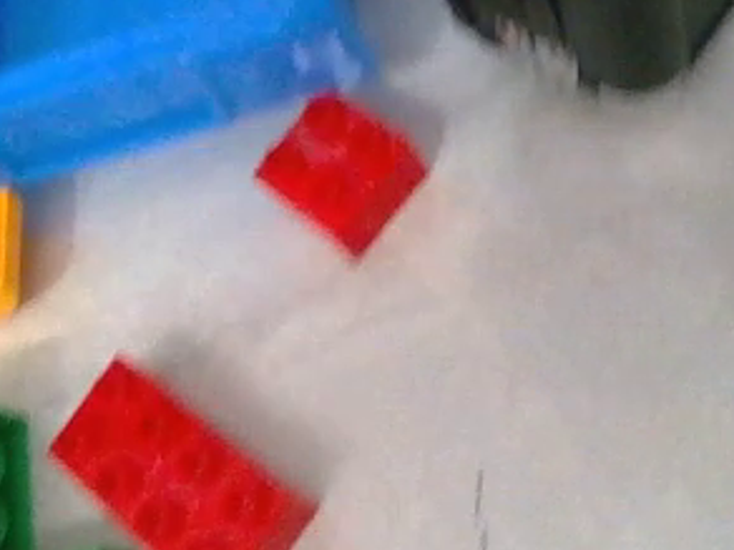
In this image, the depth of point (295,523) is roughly 9.2 inches.
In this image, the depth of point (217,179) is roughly 11.3 inches.
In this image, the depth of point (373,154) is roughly 9.8 inches.
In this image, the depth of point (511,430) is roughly 9.2 inches.
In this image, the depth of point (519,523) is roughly 8.9 inches.
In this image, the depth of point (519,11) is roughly 8.7 inches.
